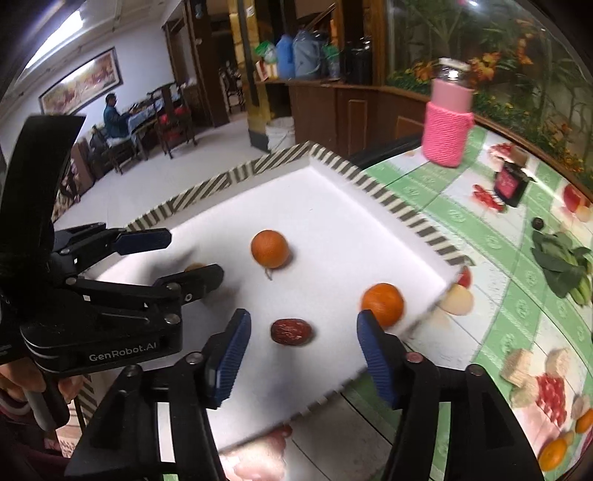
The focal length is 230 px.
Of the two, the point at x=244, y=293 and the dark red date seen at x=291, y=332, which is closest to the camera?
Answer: dark red date seen at x=291, y=332
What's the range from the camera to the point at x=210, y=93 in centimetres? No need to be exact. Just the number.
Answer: 260
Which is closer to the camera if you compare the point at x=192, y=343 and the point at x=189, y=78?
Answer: point at x=192, y=343
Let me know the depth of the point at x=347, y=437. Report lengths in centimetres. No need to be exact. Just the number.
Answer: 11
